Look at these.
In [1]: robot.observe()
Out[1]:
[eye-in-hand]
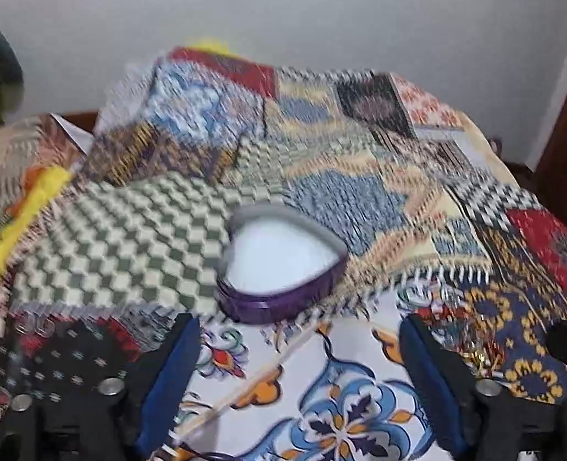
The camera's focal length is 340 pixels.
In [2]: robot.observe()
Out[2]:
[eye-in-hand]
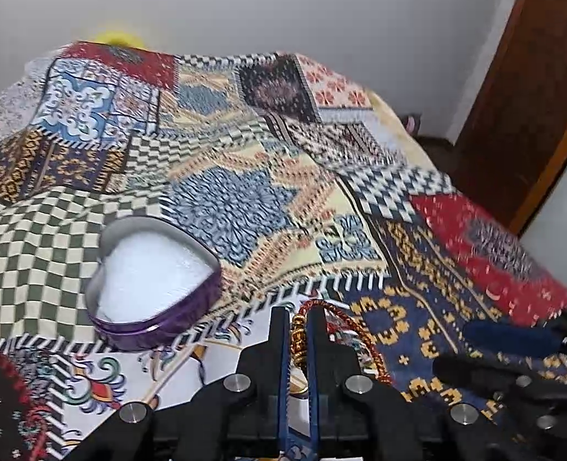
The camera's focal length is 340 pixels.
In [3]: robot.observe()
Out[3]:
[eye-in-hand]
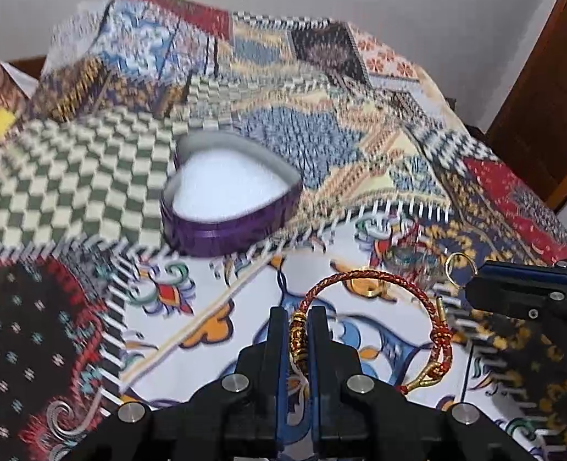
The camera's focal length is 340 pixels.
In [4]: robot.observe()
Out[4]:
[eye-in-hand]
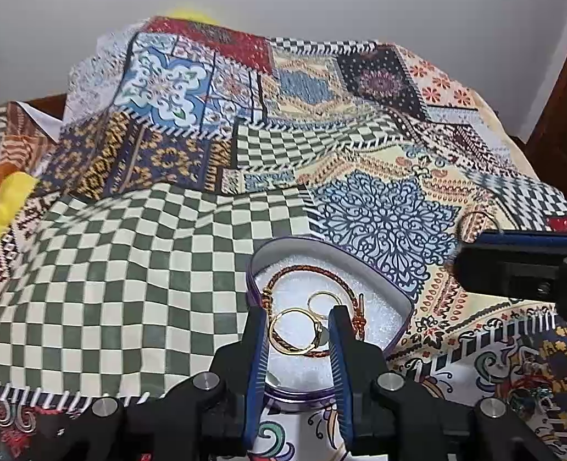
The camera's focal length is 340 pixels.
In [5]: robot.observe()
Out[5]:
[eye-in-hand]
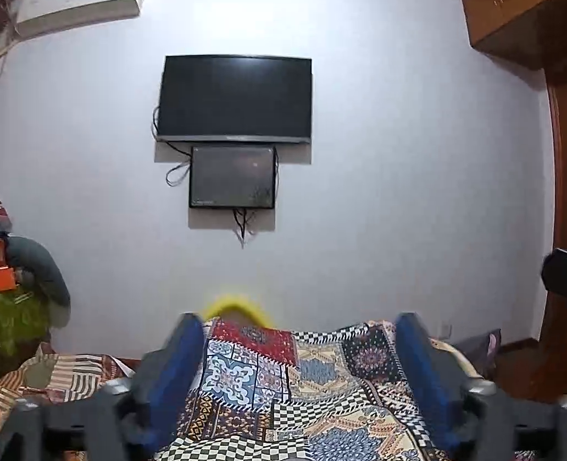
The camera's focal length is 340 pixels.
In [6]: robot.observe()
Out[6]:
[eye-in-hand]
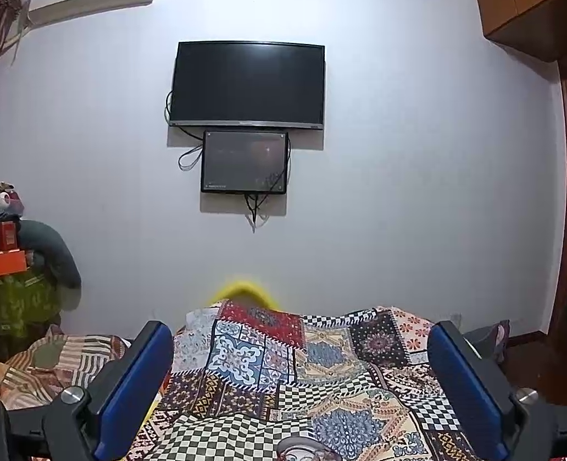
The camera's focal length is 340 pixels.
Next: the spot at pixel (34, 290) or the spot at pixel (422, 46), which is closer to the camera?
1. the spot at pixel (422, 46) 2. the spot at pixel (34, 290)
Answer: 2.
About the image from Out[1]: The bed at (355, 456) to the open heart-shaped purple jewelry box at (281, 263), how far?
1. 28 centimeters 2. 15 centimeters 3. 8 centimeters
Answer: 2.
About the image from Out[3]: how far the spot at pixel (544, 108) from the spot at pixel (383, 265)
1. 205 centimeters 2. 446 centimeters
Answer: 1.
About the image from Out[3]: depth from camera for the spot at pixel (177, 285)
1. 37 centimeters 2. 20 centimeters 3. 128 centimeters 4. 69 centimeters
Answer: 2.
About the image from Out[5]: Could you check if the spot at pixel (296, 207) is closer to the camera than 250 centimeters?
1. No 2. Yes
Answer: 2.
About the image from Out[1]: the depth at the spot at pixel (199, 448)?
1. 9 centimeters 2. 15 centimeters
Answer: 2.
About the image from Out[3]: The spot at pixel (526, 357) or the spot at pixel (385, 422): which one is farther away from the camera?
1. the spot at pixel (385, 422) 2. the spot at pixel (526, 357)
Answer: 2.
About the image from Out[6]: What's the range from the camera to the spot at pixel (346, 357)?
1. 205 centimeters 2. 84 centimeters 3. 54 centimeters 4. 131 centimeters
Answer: 2.
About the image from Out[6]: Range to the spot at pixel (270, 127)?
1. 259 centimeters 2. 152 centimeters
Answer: 2.
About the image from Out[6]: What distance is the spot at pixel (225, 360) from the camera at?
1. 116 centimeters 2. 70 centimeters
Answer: 2.
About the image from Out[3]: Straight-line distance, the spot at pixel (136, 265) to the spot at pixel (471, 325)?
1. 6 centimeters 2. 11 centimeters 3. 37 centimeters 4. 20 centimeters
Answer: 4.
